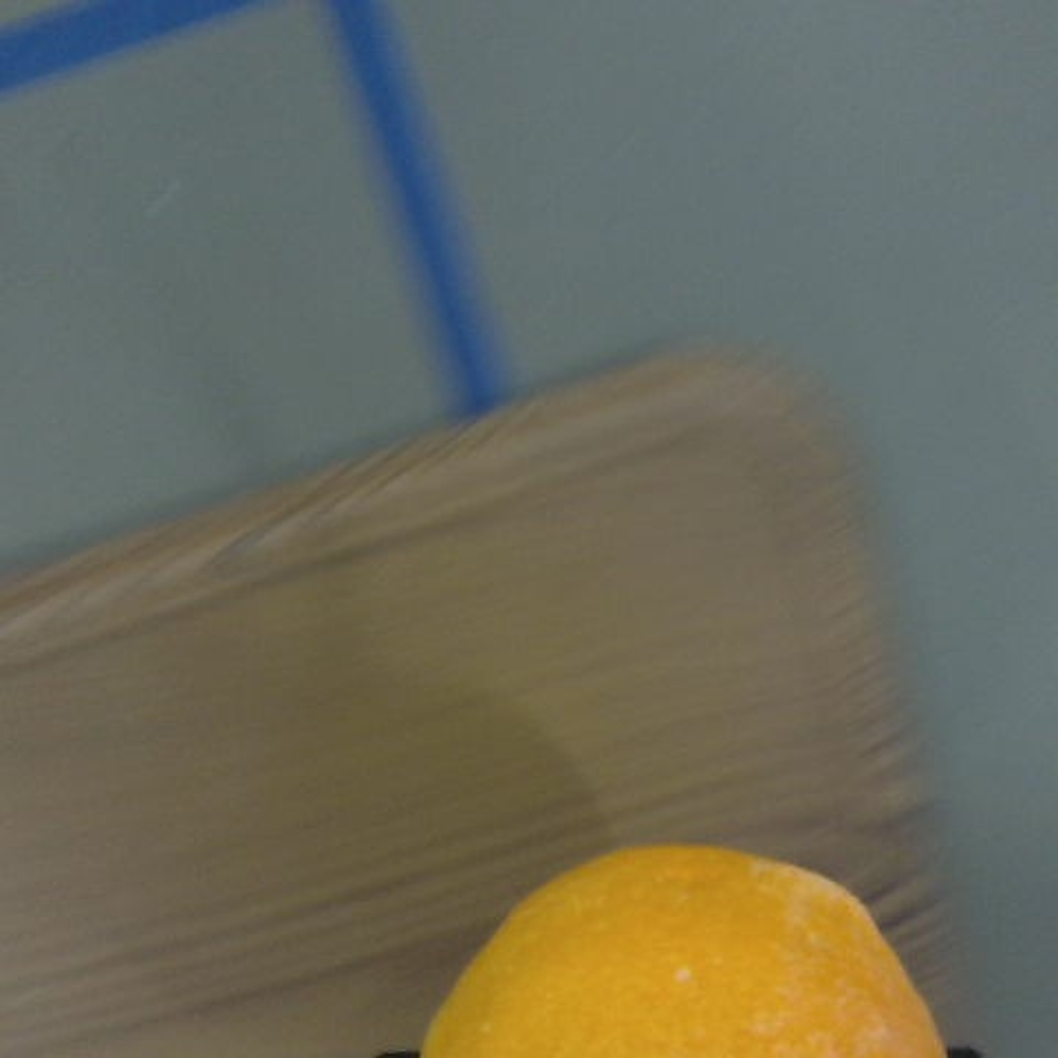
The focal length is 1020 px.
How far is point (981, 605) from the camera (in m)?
0.208
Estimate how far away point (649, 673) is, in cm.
19.1
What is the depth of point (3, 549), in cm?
18.9
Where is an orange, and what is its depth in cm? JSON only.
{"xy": [686, 959], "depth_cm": 13.1}
